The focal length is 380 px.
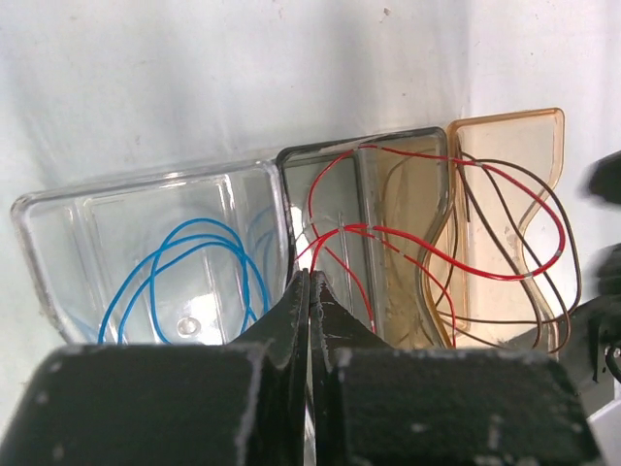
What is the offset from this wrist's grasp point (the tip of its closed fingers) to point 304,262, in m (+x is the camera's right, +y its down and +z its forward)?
(-0.004, -0.003, 0.066)

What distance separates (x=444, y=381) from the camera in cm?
3.3

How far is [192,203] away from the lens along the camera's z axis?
0.19m

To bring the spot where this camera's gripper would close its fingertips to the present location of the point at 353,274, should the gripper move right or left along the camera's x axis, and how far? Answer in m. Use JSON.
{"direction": "right", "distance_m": 0.026}

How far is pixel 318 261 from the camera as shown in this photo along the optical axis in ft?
0.72

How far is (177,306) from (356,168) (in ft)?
0.41

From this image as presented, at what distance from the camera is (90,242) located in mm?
169

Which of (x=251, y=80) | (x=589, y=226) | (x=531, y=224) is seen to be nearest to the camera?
(x=251, y=80)

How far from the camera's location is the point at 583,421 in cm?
3.1

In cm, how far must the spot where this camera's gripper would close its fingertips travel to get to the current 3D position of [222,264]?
6.5

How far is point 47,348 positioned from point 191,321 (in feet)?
0.21

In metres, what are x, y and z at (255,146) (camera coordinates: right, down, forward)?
(-0.030, -0.046, 0.195)

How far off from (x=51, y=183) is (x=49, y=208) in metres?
0.01

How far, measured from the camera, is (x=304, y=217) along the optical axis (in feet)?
0.70

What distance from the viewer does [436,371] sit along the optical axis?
33mm

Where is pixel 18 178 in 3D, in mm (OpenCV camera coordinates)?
(-122, -24, 155)

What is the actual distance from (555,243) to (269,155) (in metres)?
0.26

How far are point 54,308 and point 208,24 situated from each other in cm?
14.7

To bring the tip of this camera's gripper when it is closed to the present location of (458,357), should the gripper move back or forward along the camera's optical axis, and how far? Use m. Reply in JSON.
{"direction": "back", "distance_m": 0.115}

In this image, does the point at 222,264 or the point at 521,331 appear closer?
the point at 222,264

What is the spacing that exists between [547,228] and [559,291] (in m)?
0.07

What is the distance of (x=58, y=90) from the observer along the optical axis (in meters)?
0.16

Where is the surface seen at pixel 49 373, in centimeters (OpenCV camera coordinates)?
(-2.4, 1.2, 3.4)

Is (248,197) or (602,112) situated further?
(602,112)

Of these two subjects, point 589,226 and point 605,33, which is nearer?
point 605,33

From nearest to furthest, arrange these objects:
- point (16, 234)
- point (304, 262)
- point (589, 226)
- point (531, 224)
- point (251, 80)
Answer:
1. point (16, 234)
2. point (251, 80)
3. point (304, 262)
4. point (531, 224)
5. point (589, 226)

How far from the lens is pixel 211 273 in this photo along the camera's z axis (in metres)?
0.19
